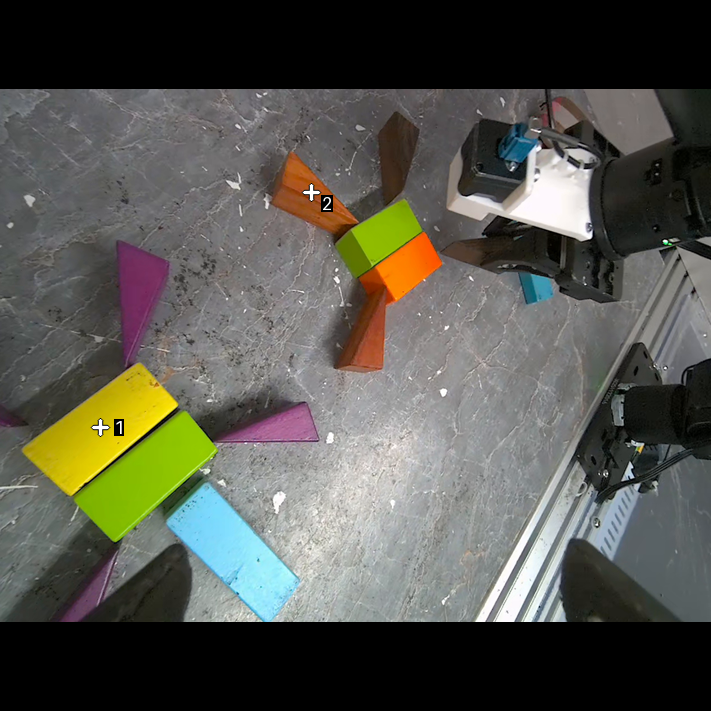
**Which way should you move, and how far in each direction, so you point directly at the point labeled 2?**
Left 4.3 cm; up 6.6 cm.

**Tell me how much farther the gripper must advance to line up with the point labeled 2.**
21.4 cm.

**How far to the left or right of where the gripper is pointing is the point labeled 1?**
Left 13.4 cm.

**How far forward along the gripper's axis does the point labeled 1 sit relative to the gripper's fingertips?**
8.6 cm.

